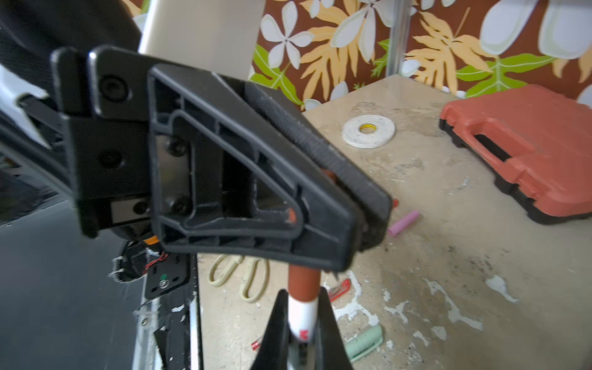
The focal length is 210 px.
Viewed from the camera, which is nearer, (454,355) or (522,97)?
(454,355)

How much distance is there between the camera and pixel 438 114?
511mm

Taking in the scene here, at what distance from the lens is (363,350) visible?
0.240 metres

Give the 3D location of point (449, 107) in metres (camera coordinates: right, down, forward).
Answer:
(0.319, -0.147, 0.431)

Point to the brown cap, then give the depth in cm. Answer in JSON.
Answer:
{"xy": [302, 284], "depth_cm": 6.6}

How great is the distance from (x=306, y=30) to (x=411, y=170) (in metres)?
0.443

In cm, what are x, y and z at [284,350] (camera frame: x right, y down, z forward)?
(-0.3, 4.8, 6.4)

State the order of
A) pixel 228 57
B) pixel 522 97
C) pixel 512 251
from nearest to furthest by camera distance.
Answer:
1. pixel 228 57
2. pixel 512 251
3. pixel 522 97

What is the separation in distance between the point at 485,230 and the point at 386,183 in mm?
155

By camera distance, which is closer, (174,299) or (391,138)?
(174,299)

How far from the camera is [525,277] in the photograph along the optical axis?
0.858 feet

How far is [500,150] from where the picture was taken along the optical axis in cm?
36.2

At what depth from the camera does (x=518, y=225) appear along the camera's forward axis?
30.4 centimetres

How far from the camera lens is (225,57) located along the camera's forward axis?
0.102 metres

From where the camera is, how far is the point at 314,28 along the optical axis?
57.0 cm

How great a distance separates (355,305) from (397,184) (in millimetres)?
221

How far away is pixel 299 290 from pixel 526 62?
0.656 m

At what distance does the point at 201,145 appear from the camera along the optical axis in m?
0.076
